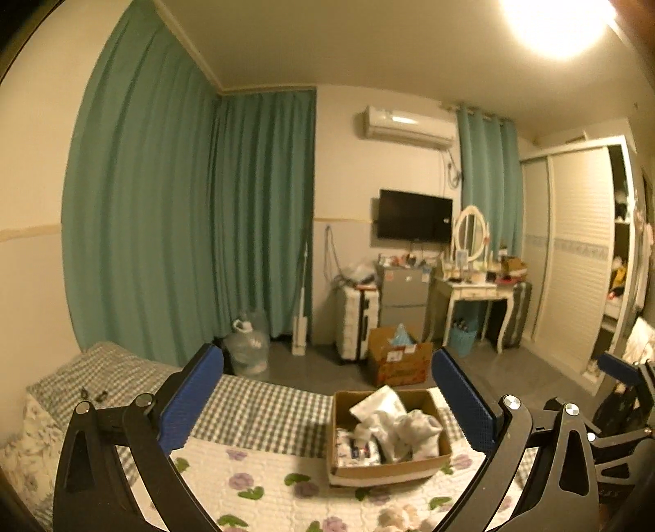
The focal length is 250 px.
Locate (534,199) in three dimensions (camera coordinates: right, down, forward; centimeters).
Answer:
(221.7, -80.6, 191.0)

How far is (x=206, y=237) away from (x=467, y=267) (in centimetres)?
236.0

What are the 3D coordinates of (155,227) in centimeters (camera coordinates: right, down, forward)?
(-98.9, -27.3, 120.6)

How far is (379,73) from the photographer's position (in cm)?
161.2

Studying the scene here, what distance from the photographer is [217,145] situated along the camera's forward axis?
1907 mm

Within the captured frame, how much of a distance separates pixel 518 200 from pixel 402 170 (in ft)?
4.653

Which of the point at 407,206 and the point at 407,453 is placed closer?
the point at 407,453

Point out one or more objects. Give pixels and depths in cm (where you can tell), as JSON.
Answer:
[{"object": "grey checked sheet", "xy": [262, 413], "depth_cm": 52.2}, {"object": "water jug", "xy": [248, 348]}, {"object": "larger cardboard box", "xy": [399, 362], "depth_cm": 160.2}, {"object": "small cardboard box", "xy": [442, 454], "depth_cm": 35.0}]

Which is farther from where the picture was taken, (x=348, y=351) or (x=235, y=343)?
(x=348, y=351)

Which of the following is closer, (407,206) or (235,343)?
(235,343)

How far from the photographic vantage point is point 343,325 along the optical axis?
1.919 m

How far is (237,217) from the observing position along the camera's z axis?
211.9 centimetres

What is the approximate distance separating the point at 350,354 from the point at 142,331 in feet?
4.932

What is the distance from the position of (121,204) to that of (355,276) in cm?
163.3

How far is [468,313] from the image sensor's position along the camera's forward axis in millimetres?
2235

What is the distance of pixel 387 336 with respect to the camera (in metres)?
1.818

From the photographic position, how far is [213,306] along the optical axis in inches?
83.43

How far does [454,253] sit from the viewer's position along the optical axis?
2158mm
